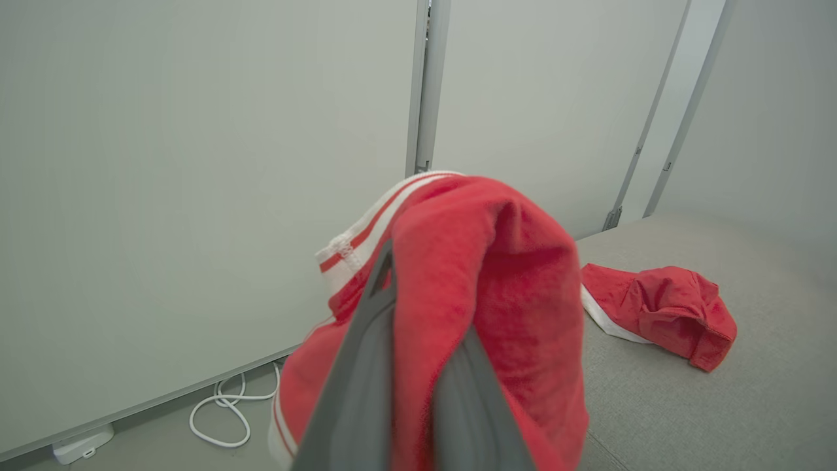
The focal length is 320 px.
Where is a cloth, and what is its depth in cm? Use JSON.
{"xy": [661, 303], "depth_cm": 42.7}
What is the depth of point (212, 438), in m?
0.64
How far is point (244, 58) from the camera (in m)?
0.48
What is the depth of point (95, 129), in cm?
41.8
